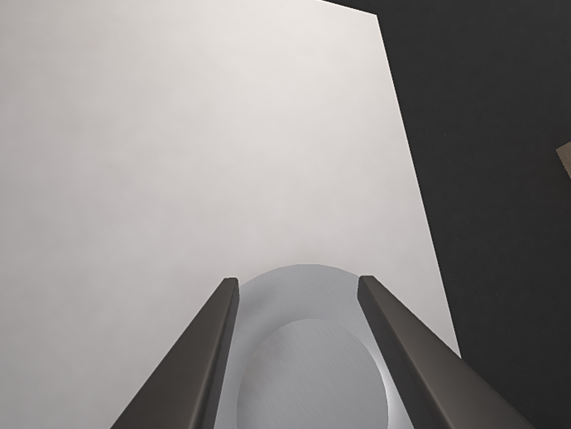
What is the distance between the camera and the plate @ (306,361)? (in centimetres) 22.8cm
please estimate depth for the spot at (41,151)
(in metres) 0.247m
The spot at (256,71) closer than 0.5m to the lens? Yes
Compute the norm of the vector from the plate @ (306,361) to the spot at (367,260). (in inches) 4.7in
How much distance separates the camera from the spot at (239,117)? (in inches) 12.6in
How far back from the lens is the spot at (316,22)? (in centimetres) 43.8cm
